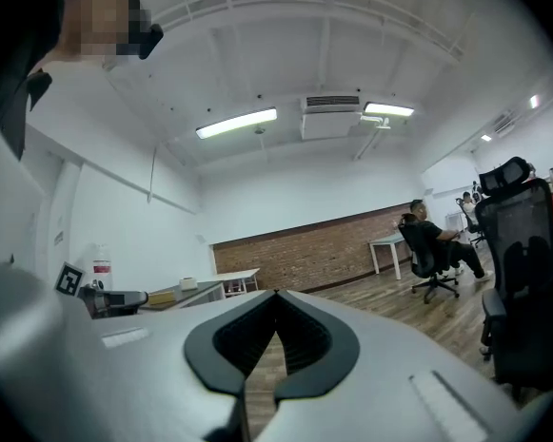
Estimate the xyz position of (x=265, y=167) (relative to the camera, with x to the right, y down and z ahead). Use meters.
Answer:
(-0.256, -1.186, 3.106)

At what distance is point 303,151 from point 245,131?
1346 millimetres

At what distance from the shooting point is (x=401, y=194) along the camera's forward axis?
109.97 inches

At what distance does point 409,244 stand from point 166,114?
3.919 meters

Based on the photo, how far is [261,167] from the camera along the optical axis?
3.112m

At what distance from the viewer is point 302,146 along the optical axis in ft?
9.455

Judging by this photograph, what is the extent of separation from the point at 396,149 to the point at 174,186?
529.0 centimetres

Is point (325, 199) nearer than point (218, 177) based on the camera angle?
Yes

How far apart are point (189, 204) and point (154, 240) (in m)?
1.128

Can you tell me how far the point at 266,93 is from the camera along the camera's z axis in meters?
1.822

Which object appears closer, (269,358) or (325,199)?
(269,358)

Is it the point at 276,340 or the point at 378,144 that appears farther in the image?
the point at 378,144

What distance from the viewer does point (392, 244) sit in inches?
81.34

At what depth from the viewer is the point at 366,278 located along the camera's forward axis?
2.531 m

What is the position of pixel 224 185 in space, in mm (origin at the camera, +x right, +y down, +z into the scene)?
(-1167, -789, 3085)

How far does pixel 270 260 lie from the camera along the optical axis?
2845mm

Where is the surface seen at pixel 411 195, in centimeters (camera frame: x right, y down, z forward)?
(335.4, -66.4, 276.8)

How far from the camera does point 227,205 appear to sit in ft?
9.800

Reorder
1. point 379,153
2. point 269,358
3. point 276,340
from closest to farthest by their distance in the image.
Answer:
point 269,358 → point 276,340 → point 379,153

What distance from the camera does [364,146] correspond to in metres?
2.641

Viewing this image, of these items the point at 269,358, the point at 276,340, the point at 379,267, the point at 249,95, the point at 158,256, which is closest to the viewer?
the point at 269,358

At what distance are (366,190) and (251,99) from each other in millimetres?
2877

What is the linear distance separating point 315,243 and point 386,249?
1.666 metres
